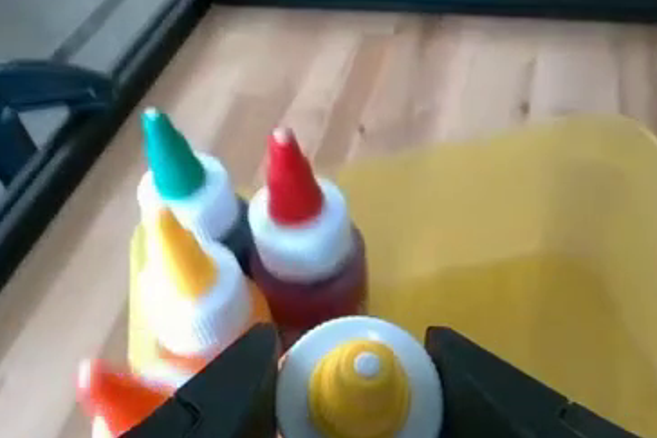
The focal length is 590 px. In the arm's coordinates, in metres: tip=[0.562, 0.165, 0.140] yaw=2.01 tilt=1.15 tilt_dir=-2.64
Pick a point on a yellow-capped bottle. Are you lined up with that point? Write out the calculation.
Yellow-capped bottle: pixel (356, 399)
Spot straight below the gripper: (365, 358)
Offset right in the picture ~ -0.001 m
Offset up in the picture ~ -0.018 m
Picture right, in the arm's axes = (cos(yaw), sin(yaw)) = (cos(2.01), sin(2.01)) = (-0.425, 0.905)
Picture up, in the arm's axes = (-sin(yaw), cos(yaw)) = (-0.905, -0.425)
Move = offset right * picture right + offset up * picture up = -0.001 * (-0.425, 0.905) + (-0.018) * (-0.905, -0.425) = (0.017, 0.007) m
New position = tip + move = (0.562, 0.165) + (0.017, 0.007) = (0.579, 0.172) m
Length of the move = sqrt(0.017**2 + 0.007**2) = 0.018 m
Lined up (within 0.02 m)? 0.018 < 0.02, so yes
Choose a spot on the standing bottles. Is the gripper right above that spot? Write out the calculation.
Standing bottles: pixel (244, 233)
Spot straight below the gripper: (365, 358)
Offset right in the picture ~ -0.034 m
Offset up in the picture ~ 0.066 m
Picture right, in the arm's axes = (cos(yaw), sin(yaw)) = (cos(2.01), sin(2.01)) = (-0.425, 0.905)
Picture up, in the arm's axes = (-sin(yaw), cos(yaw)) = (-0.905, -0.425)
Move = offset right * picture right + offset up * picture up = -0.034 * (-0.425, 0.905) + 0.066 * (-0.905, -0.425) = (-0.045, -0.059) m
New position = tip + move = (0.562, 0.165) + (-0.045, -0.059) = (0.517, 0.106) m
Length of the move = sqrt((-0.045)**2 + (-0.059)**2) = 0.074 m
Lined up (within 0.02 m)? 0.074 >= 0.02, so no
